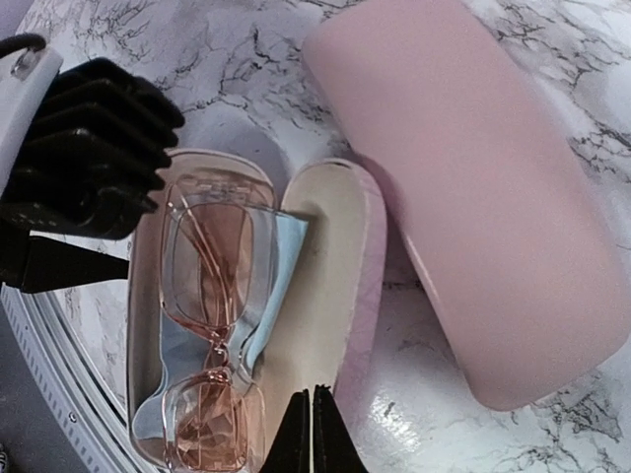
what is distance of the spot at (552, 442) to the camera
No need to be exact. Write numbers in words.
=> Eleven centimetres.
From where this photo was taken, how far away is the spot at (462, 64)? No need to be exact. Write numbers in words.
=> Ten centimetres.
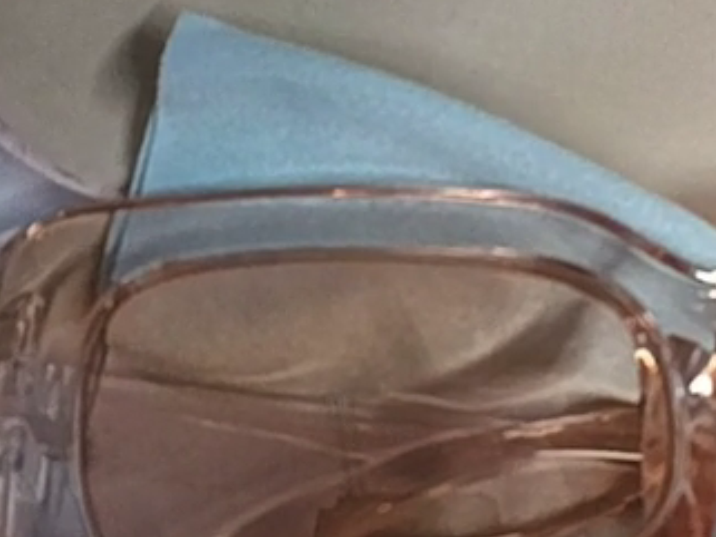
what is distance of the spot at (146, 437) to the camera
No need to be exact. Write numbers in words.
=> Eight centimetres.
From where this photo was taken, how far away is the spot at (221, 172)? No need to be exact. Write numbers in words.
=> Eight centimetres.
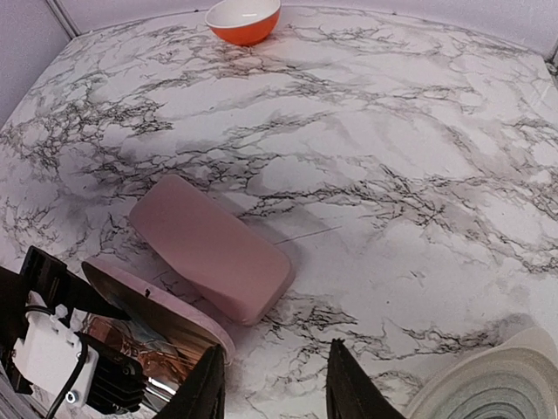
what is distance of the spot at (502, 393) to the camera
No need to be exact. Write numbers in words.
=> Sixteen centimetres.
From where this photo was taken, how far away is the spot at (275, 206)? No need to be exact. Write numbers in words.
=> Twenty-nine centimetres.
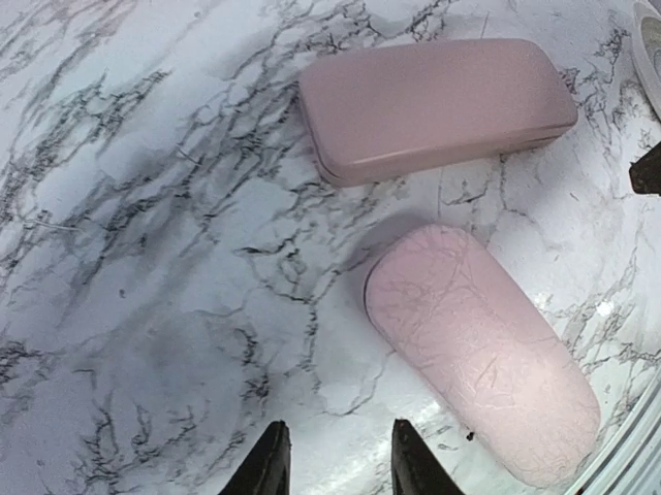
what is distance of the spot at (241, 449) to the camera
No need to be exact. Write numbers in words.
=> Sixteen centimetres.
From where this photo was taken, how far away is the spot at (509, 270)? No need to be exact. Write numbers in words.
=> Eighteen centimetres.
